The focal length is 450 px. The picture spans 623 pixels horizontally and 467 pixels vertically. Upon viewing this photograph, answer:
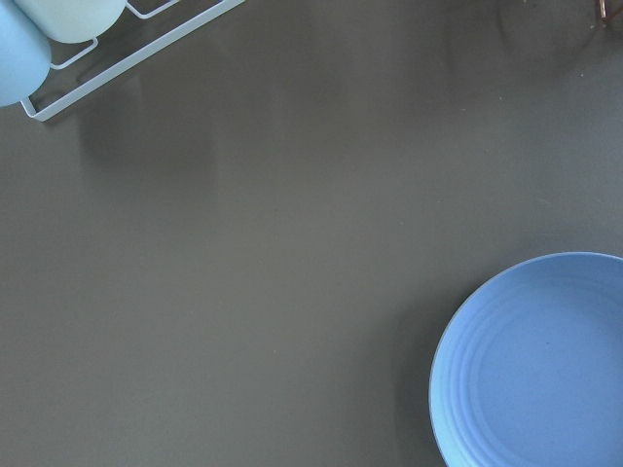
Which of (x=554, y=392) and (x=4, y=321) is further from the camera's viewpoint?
(x=4, y=321)

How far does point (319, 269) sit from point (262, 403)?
0.410 feet

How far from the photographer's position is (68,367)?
40.4cm

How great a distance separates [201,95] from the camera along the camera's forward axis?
15.82 inches

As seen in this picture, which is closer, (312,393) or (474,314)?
(474,314)

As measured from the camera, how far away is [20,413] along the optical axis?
40.6cm

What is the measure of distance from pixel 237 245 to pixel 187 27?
199mm

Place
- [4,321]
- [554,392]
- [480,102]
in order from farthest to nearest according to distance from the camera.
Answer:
[4,321] → [480,102] → [554,392]

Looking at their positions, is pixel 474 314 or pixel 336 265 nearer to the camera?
pixel 474 314

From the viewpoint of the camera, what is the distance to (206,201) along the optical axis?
39.9cm

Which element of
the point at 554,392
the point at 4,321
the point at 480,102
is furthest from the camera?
the point at 4,321

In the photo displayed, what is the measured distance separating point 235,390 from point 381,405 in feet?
0.412

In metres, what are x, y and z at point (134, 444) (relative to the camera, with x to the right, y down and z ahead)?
(-0.156, 0.183, 0.397)

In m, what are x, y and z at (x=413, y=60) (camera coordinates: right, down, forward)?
(0.087, -0.151, 0.390)

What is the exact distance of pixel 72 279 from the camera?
1.332 feet

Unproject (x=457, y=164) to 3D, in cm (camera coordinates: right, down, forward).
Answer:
(12.3, -6.1, 38.5)

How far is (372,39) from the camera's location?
1.289 ft

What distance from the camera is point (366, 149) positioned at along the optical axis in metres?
0.391

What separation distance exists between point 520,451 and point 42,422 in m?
0.409

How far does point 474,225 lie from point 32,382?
0.414 m

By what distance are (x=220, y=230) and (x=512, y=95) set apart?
0.275 metres

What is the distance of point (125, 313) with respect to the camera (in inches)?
15.81

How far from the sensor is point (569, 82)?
0.380m
